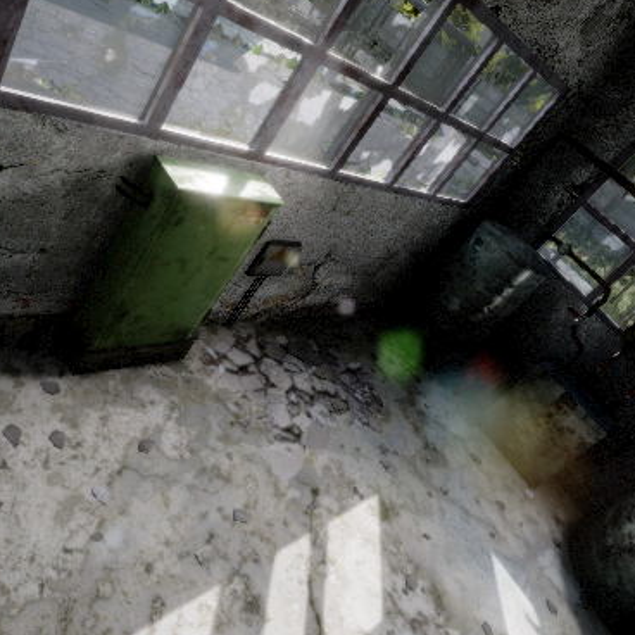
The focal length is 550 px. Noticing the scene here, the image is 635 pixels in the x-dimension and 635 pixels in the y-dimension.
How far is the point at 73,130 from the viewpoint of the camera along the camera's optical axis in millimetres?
4162

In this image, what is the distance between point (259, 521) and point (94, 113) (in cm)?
422

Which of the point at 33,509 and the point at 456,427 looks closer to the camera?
the point at 33,509

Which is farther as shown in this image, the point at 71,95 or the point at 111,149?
the point at 71,95

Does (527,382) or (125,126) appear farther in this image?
(527,382)

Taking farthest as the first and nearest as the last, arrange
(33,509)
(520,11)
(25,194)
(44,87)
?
(44,87) > (520,11) > (33,509) > (25,194)

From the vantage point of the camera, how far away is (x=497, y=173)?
30.9ft

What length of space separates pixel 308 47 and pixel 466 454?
6.76 meters

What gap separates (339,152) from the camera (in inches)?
256

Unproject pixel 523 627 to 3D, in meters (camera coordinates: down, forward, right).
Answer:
(3.75, 7.07, 2.52)

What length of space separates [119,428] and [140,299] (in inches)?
52.7

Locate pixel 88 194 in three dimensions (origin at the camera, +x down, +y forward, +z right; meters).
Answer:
(-1.09, 4.72, -1.99)

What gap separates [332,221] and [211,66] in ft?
39.1

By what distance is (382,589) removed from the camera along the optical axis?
6.21 m

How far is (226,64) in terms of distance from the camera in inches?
702

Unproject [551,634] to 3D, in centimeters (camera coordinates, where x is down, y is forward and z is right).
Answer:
(394, 728, 294)

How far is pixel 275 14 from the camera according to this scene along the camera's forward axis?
29679 millimetres

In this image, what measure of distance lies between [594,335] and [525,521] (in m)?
3.36

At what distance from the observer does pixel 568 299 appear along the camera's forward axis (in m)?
9.81

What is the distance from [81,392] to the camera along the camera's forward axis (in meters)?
5.72

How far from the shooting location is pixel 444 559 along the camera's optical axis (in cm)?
709

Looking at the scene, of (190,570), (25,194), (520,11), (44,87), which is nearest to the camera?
(25,194)

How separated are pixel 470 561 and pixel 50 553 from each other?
5.11 m
